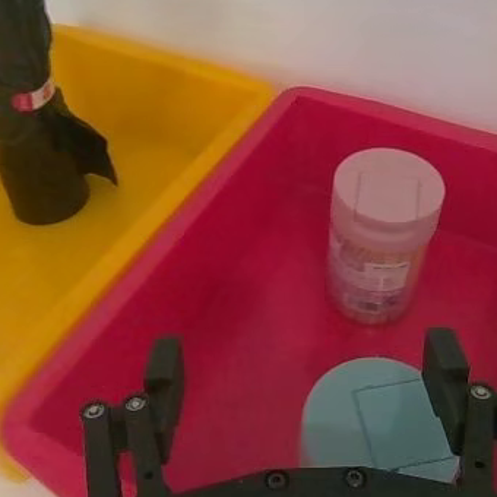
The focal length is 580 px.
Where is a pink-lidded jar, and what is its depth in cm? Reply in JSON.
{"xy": [389, 193], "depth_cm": 25.6}
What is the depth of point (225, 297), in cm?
31.4
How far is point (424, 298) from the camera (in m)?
0.316
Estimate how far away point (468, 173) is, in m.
0.318
